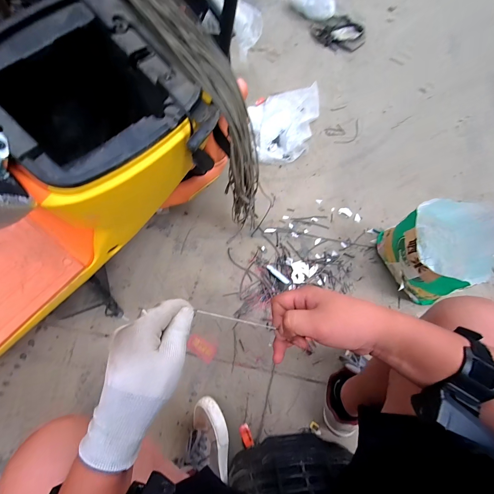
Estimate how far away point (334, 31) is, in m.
1.416
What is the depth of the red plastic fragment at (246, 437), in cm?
68.0
